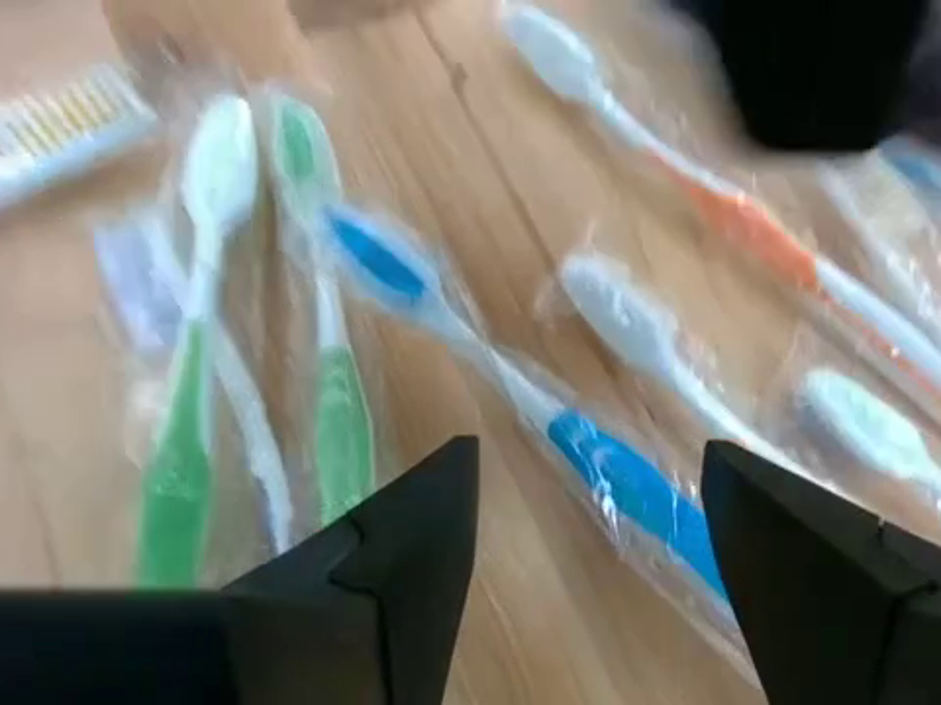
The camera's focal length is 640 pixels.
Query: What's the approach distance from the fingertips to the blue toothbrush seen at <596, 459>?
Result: 1.2 in
